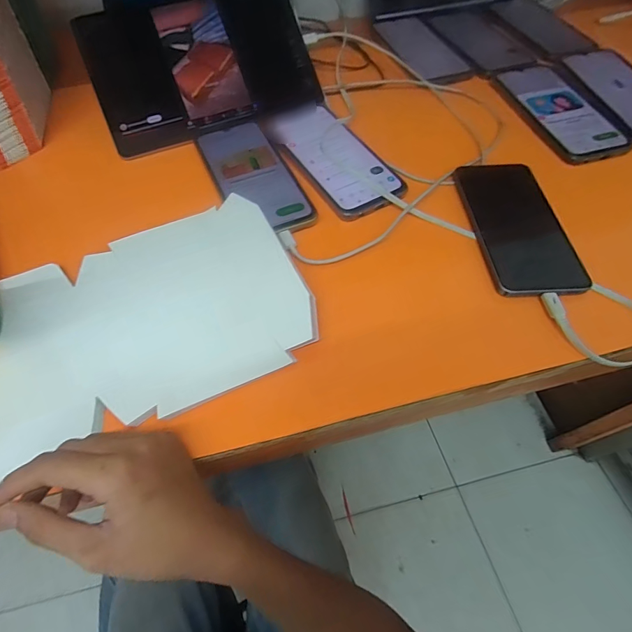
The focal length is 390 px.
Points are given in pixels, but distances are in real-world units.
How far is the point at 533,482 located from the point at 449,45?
3.237 feet

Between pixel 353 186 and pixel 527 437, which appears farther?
pixel 527 437

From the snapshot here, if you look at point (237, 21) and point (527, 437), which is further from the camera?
point (527, 437)

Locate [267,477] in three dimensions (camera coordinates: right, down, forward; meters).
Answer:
(-0.063, 0.200, 0.482)

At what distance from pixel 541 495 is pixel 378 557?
0.43 meters

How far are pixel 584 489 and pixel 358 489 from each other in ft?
1.80

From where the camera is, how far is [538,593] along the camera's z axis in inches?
37.06

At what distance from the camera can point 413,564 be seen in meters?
0.96

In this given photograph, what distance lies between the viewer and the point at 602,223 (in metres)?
1.12

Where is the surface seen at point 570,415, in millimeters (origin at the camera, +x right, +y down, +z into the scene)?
(607, 242, 1013)

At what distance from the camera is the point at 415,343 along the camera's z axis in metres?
0.39

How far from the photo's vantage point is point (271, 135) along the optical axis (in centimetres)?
44.2

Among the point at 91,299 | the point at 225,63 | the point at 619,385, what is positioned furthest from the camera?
the point at 619,385

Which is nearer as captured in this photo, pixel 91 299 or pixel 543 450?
pixel 91 299

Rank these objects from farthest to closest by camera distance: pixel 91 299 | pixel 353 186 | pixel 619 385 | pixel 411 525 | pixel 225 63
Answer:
pixel 411 525, pixel 619 385, pixel 225 63, pixel 353 186, pixel 91 299

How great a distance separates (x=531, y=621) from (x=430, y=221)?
990 millimetres

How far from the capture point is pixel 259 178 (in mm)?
404

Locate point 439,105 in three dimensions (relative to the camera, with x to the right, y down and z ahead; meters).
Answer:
(0.143, -0.252, 0.487)

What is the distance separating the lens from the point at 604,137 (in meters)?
0.46

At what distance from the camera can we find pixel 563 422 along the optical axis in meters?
1.04

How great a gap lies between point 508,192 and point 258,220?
1.089ft

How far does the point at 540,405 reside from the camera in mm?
1159

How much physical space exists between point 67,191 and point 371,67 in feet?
1.37
